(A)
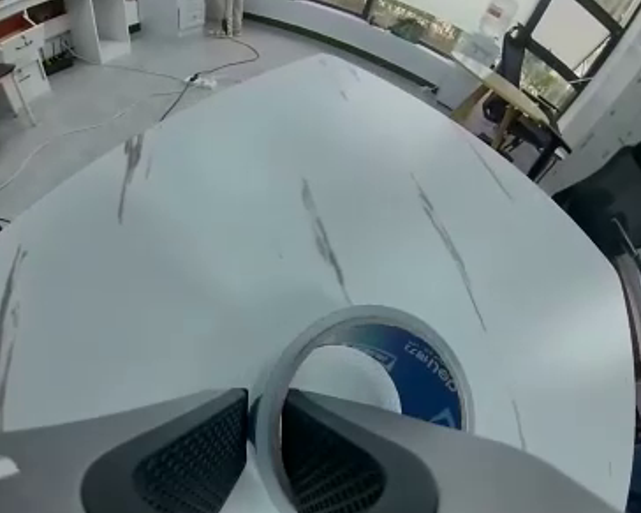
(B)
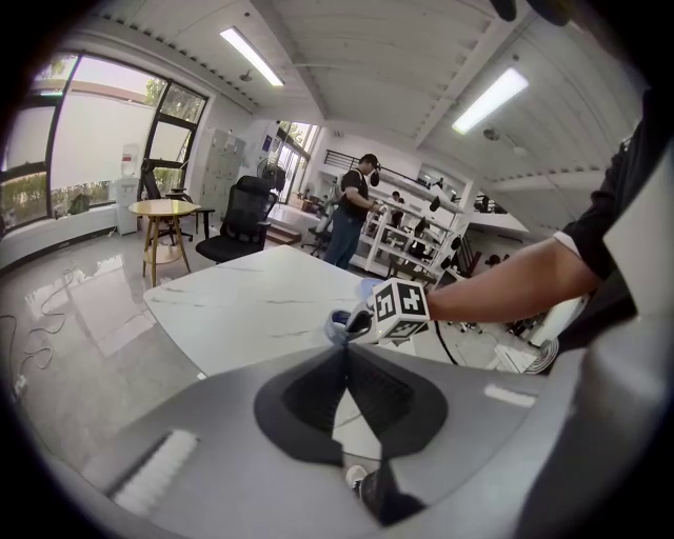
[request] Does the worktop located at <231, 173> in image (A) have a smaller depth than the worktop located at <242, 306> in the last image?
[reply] Yes.
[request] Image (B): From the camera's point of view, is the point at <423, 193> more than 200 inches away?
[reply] No.
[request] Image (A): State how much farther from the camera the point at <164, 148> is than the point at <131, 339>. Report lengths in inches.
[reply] 2.9
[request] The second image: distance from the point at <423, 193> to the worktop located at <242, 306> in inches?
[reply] 127.0
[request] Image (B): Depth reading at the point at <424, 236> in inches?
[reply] 109.7
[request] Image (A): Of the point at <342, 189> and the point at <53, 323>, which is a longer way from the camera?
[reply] point at <342, 189>
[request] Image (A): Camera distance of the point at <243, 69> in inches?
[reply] 72.7
